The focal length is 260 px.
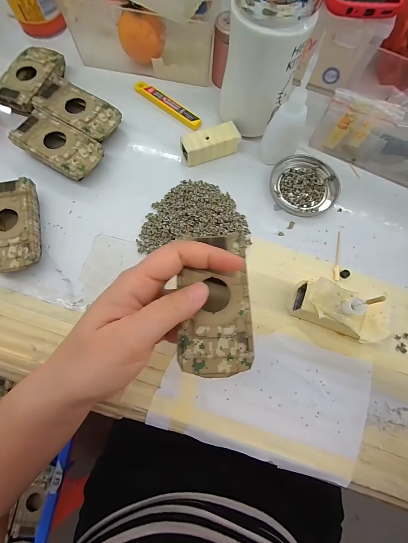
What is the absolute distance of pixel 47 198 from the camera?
0.948 feet

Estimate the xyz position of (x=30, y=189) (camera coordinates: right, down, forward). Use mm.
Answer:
(-180, -86, 268)

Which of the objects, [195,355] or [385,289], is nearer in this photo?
[195,355]

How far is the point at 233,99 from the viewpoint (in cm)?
29.5

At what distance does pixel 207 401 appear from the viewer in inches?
9.25

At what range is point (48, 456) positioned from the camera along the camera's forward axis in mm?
212

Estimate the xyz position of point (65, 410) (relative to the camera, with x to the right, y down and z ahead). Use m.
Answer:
(-0.083, 0.084, 0.155)

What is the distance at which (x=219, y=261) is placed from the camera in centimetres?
16.8

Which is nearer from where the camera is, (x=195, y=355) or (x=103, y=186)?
(x=195, y=355)

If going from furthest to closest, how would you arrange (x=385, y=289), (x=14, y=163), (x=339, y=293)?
(x=14, y=163)
(x=385, y=289)
(x=339, y=293)

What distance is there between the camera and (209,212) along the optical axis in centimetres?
28.6

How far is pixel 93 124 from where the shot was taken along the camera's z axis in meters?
0.295

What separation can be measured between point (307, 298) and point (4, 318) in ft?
0.930

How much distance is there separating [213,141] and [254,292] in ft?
0.578

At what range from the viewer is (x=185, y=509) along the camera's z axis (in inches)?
11.15

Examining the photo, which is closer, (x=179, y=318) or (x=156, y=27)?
(x=179, y=318)

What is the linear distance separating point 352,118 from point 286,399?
29.7cm

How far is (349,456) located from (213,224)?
249mm

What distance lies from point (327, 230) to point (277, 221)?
5.7 centimetres

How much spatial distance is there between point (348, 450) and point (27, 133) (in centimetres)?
45.3

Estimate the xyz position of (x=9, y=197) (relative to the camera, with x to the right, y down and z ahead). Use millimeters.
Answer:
(-199, -75, 263)

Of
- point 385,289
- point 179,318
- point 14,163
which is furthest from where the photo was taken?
point 14,163

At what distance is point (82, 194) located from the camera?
294mm
